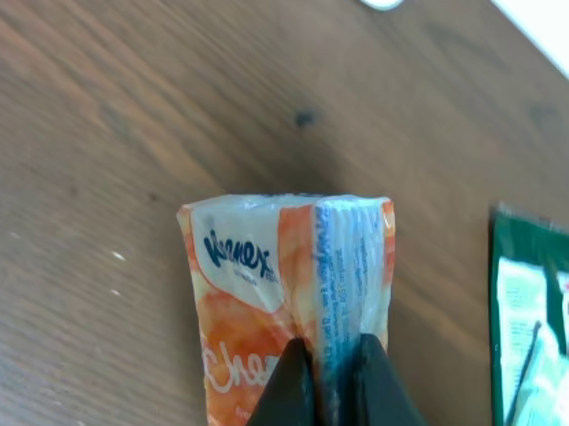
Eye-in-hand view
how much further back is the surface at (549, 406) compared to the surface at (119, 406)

Around 7.3 centimetres deeper.

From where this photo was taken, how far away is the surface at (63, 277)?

Approximately 21.6 centimetres.

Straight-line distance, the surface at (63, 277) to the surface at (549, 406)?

Somewhere around 30.7 centimetres.

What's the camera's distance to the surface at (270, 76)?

It's roughly 29.5 centimetres from the lens.

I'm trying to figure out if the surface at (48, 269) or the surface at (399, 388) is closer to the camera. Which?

The nearer one is the surface at (399, 388).

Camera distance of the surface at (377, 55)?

I'd estimate 34.3 centimetres.

